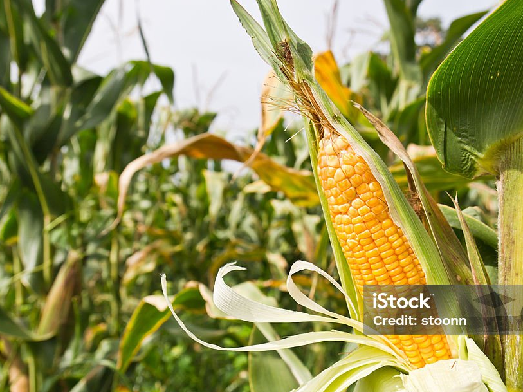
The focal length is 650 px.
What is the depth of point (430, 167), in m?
0.757
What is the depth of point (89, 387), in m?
1.074
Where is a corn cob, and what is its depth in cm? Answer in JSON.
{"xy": [373, 236], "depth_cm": 45.5}
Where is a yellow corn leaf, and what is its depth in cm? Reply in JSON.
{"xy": [223, 150], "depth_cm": 83.8}
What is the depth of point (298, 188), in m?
0.936
